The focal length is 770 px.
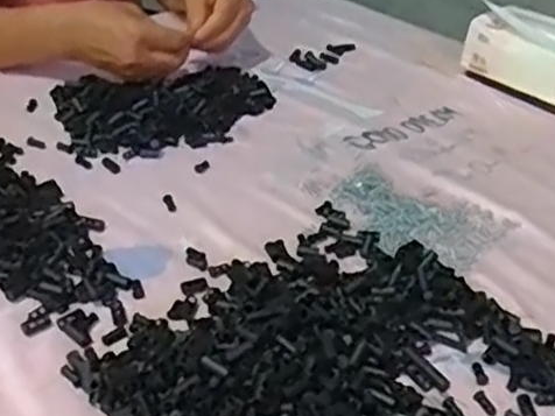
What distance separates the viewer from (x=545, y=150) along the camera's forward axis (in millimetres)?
788

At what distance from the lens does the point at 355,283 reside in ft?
1.84

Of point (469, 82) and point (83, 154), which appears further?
point (469, 82)

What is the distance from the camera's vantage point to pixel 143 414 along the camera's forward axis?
45.0 centimetres

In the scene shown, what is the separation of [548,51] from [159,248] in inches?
20.44

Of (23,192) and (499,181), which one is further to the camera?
(499,181)

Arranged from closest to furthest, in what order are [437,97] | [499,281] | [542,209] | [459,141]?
[499,281] → [542,209] → [459,141] → [437,97]

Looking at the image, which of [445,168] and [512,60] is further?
[512,60]

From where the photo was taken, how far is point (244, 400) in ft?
1.44

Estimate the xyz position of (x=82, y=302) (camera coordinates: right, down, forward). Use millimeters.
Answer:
(-134, 65, 531)

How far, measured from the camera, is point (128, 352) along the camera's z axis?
49.2 cm

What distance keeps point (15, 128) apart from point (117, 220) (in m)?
0.18

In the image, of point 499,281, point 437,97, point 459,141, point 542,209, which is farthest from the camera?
point 437,97

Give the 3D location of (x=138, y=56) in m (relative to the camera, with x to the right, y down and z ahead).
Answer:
(-0.141, -0.154, 0.786)

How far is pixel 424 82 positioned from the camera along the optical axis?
912 mm

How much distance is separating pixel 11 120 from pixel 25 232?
0.21 metres

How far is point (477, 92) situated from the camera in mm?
902

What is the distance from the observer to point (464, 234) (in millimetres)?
646

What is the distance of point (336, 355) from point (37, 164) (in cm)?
34.6

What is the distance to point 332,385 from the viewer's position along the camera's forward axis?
18.26 inches

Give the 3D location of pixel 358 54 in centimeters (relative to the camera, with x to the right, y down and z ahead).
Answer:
(10.4, -19.7, 99.0)

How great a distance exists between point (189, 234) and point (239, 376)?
7.63 inches

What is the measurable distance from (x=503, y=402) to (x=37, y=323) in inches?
12.10
